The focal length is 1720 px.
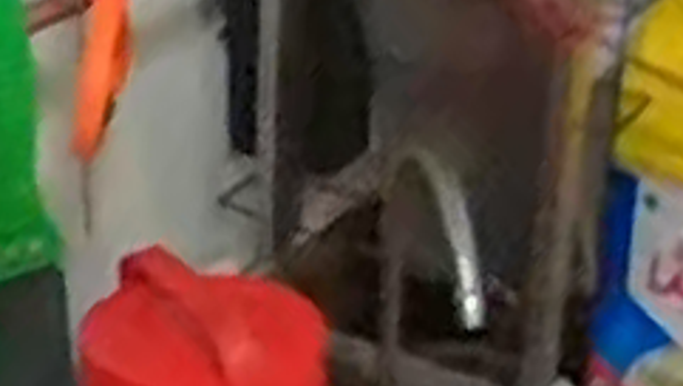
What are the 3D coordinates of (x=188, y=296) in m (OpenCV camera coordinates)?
(-0.059, 0.040, 0.658)

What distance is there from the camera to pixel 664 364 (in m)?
0.818

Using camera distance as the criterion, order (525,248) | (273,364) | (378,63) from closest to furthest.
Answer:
(273,364), (525,248), (378,63)

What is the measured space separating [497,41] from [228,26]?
0.492 feet

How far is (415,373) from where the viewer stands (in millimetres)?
812

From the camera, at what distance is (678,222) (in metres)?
0.778

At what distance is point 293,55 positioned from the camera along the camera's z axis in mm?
844

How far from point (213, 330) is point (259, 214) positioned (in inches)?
7.56

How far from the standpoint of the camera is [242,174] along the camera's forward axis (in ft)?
2.748

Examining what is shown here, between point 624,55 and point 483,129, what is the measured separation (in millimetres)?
75

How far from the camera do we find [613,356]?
839 millimetres

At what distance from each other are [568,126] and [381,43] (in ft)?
0.440

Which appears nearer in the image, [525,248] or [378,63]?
[525,248]

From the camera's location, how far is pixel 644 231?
2.606ft

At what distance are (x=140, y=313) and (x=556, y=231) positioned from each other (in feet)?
0.672

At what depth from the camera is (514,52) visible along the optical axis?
2.411 ft

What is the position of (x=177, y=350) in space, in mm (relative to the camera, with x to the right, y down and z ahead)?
(-62, 60, 649)

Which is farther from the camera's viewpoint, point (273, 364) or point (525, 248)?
point (525, 248)

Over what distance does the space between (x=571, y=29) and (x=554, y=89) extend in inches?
1.10

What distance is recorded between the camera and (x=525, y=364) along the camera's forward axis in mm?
787

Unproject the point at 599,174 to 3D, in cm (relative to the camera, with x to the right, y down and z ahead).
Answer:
(11.7, -0.8, 78.1)

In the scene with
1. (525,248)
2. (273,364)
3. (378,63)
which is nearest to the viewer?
(273,364)
